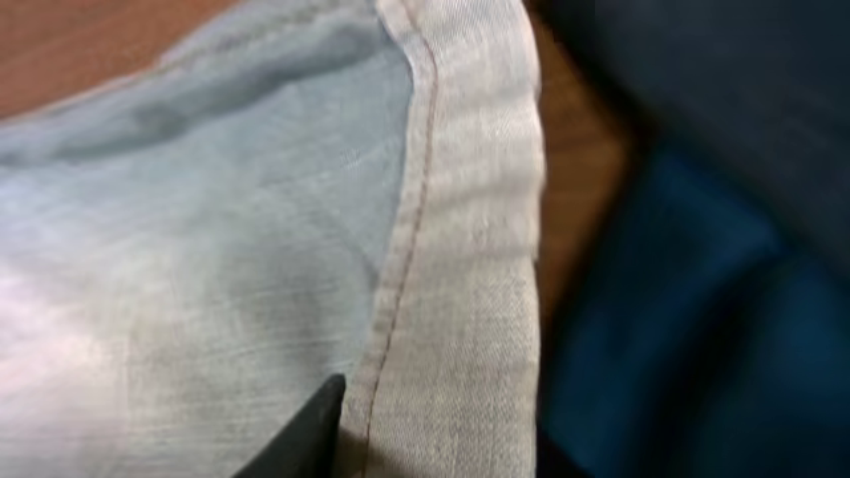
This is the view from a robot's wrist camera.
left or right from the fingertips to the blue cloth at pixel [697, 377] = Right
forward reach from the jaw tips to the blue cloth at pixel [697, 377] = 0.7 centimeters
